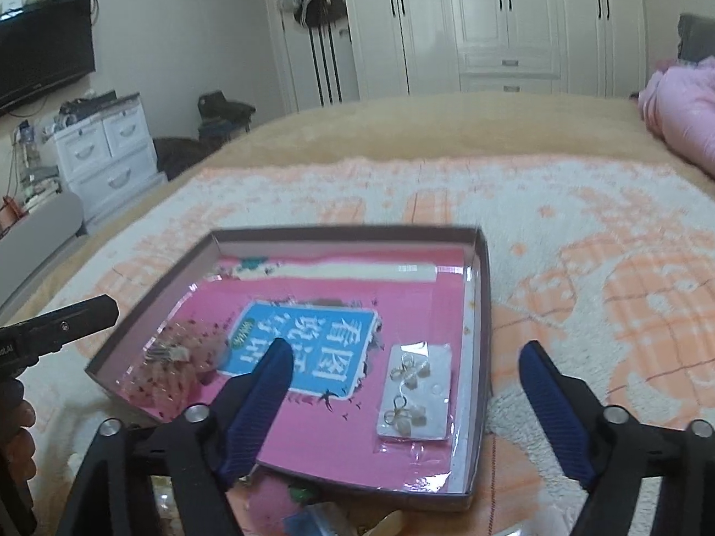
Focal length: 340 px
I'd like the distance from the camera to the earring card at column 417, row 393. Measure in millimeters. 186
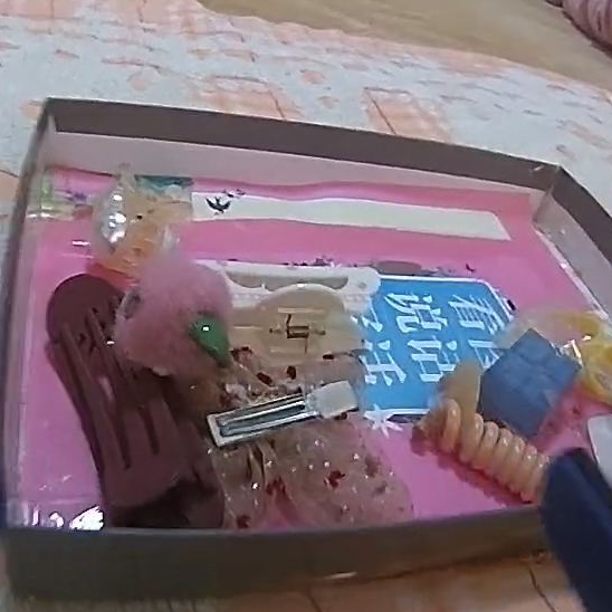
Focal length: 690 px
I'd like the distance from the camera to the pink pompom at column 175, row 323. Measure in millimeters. 194
